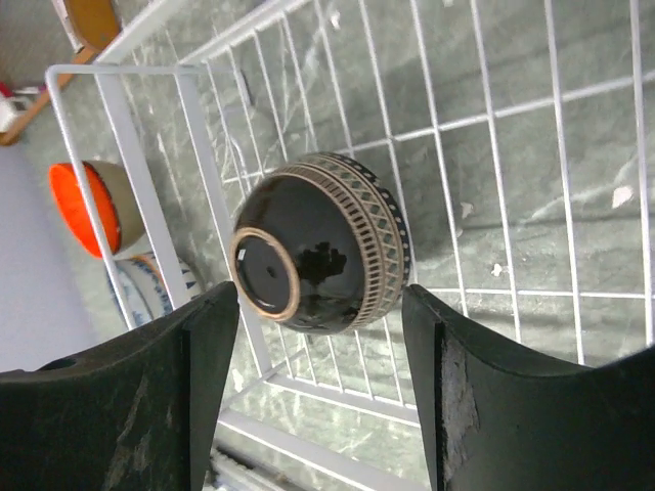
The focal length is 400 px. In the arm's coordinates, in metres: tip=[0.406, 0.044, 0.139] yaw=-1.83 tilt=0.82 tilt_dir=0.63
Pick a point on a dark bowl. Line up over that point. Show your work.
Dark bowl: pixel (328, 246)
Spot straight below the gripper: (468, 206)
Offset right in the image ~ -0.034 m
Offset up in the image ~ -0.005 m
Image right, in the arm's axes = (cos(yaw), sin(yaw)) = (cos(-1.83), sin(-1.83)) = (-0.256, -0.967)
Image up, in the arm's axes = (-sin(yaw), cos(yaw)) = (0.967, -0.256)
Move = offset right * image right + offset up * image up = -0.034 * (-0.256, -0.967) + (-0.005) * (0.967, -0.256) = (0.004, 0.034) m
Goal = tip + move = (0.406, 0.044) + (0.004, 0.034) = (0.410, 0.078) m
Length of the move = sqrt(0.004**2 + 0.034**2) = 0.034 m
Already lined up (within 0.02 m)? 0.034 >= 0.02, so no
